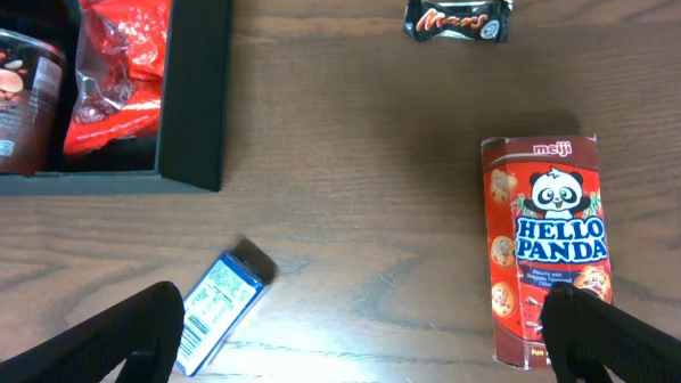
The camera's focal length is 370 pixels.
Which way do you shift the gripper sideways to widen the gap between it and the Hello Panda box at x=544, y=218?
left
So if the arm pushes the gripper 5 centimeters forward, do the fingertips end up past the Hello Panda box at x=544, y=218 or not? True or false?
false
